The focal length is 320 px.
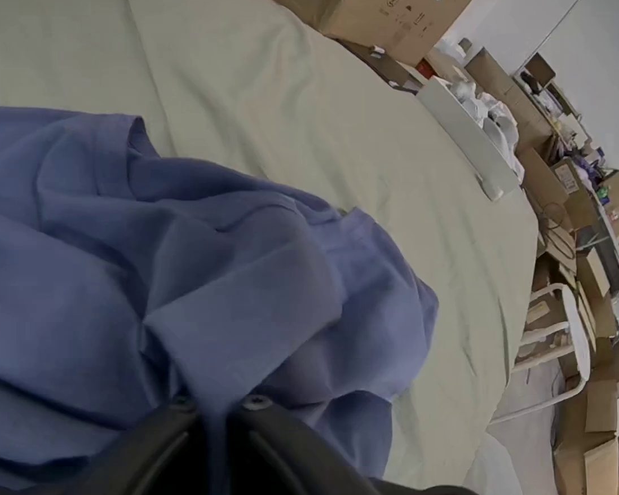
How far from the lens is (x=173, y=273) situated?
0.404 feet

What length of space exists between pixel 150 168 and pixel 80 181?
0.125 feet

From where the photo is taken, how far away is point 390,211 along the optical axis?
302 millimetres

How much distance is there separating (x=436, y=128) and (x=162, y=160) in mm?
570

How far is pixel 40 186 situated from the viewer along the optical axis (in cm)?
11.7

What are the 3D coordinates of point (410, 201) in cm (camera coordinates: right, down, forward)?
(11.0, -4.8, 33.9)

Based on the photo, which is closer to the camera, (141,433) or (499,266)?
(141,433)

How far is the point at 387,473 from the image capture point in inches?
6.65

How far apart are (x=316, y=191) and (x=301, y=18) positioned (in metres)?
0.515

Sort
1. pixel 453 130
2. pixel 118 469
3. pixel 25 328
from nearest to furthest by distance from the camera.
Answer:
pixel 118 469 < pixel 25 328 < pixel 453 130

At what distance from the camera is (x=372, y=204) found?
28.8cm

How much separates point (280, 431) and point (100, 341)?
0.083m

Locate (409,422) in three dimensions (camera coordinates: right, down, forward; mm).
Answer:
(75, 116, 197)

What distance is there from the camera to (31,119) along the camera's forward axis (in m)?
0.125

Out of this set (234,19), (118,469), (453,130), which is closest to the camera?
(118,469)

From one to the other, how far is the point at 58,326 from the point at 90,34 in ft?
0.902

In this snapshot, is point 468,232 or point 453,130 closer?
point 468,232

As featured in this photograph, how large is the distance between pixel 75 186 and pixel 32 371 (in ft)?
0.313

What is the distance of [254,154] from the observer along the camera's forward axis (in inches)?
9.08

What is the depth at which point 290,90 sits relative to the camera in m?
0.318

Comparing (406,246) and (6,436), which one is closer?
(6,436)

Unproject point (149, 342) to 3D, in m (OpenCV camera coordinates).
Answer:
(-0.062, 0.039, 0.112)

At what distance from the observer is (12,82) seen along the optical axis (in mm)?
138
